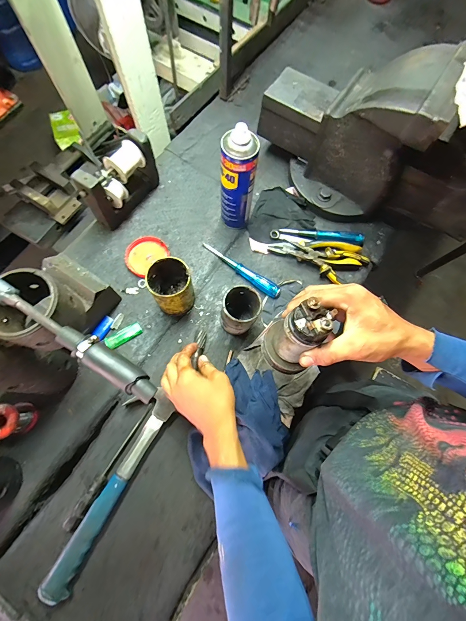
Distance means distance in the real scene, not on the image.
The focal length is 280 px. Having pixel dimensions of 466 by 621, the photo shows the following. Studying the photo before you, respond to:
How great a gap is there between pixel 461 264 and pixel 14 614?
215.6 centimetres

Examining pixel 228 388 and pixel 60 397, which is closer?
pixel 228 388

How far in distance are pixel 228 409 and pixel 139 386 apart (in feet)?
0.470

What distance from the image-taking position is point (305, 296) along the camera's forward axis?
1.094 ft

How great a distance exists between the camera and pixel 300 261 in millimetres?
625

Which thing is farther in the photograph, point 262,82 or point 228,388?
point 262,82

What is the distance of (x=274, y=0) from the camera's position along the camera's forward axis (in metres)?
0.594

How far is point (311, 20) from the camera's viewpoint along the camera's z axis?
910mm

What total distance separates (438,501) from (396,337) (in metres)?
0.147

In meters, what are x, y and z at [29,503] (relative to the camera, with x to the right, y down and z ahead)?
(-0.340, 0.323, 0.480)

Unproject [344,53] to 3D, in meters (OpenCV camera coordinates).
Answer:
(0.355, -0.818, 0.883)

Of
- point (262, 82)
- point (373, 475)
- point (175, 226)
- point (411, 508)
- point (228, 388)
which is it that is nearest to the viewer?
point (411, 508)

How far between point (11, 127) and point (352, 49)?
213.0cm

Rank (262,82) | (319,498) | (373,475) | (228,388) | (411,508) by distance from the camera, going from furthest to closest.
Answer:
(262,82)
(228,388)
(319,498)
(373,475)
(411,508)

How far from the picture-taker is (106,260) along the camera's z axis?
0.615 metres

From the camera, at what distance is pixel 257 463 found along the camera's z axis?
19.26 inches

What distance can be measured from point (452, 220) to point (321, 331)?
1.616ft

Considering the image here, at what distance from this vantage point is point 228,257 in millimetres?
625

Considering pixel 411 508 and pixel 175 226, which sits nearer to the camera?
pixel 411 508

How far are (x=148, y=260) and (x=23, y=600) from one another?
58.9 cm

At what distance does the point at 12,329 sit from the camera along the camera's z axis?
1.250 feet

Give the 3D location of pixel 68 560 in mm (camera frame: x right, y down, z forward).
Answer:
(-250, 380, 436)

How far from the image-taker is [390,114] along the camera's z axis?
43.5 centimetres
